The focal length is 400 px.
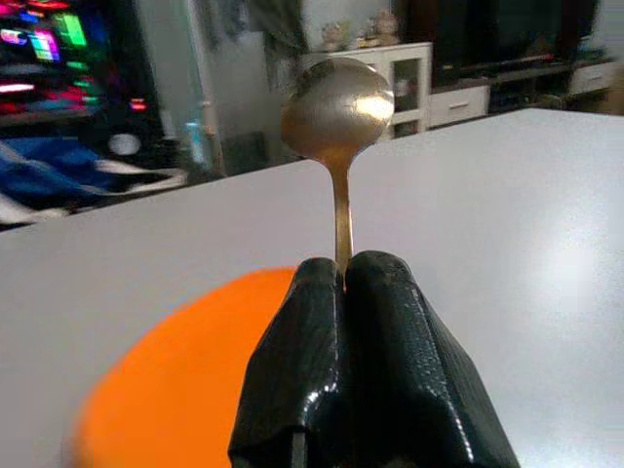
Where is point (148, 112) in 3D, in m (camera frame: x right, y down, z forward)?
(-0.450, -0.326, 1.048)

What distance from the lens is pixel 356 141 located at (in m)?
0.128

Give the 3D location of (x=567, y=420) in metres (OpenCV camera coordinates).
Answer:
(0.138, 0.103, 0.222)

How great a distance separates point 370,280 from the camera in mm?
79

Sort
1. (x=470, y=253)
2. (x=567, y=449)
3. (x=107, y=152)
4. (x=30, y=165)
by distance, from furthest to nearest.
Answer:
1. (x=107, y=152)
2. (x=30, y=165)
3. (x=470, y=253)
4. (x=567, y=449)

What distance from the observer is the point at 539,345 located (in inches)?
11.03

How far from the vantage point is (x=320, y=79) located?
132 mm

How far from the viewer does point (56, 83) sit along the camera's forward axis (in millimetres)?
991

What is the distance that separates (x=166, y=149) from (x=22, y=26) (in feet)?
1.435

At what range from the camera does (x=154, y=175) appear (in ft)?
2.662

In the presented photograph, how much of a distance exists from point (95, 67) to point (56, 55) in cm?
8.5

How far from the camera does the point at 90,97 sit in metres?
1.032

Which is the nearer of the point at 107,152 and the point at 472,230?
the point at 472,230

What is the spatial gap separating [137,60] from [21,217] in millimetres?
551

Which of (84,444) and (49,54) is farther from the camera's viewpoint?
(49,54)

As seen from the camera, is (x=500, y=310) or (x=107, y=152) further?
(x=107, y=152)

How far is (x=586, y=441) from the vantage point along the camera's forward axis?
8.28 inches

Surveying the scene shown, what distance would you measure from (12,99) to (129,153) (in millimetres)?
359

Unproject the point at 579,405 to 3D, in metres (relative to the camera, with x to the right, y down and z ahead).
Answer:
(0.151, 0.098, 0.231)

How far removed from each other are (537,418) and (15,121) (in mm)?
1053

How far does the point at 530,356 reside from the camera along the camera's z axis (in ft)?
0.893

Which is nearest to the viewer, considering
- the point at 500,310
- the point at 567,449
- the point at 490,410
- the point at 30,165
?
the point at 490,410
